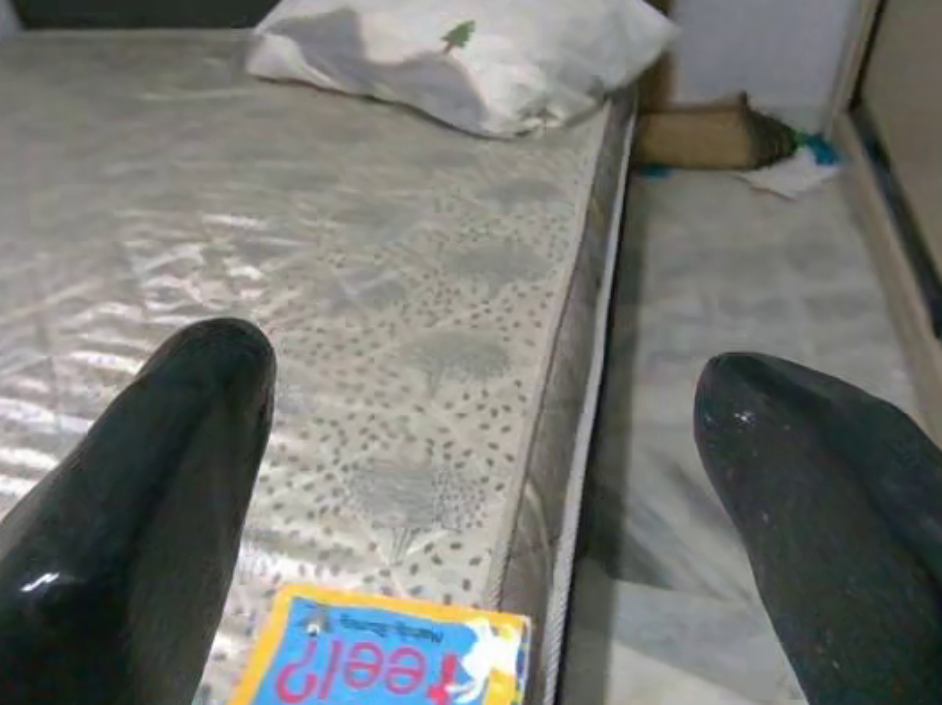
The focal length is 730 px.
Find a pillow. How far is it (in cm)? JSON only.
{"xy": [496, 50], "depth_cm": 99.1}
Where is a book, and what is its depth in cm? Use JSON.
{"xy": [357, 675], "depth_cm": 44.3}
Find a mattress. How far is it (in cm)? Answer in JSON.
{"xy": [83, 194], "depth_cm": 100.0}
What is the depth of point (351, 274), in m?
0.787
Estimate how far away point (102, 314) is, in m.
0.768
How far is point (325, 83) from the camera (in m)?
1.220
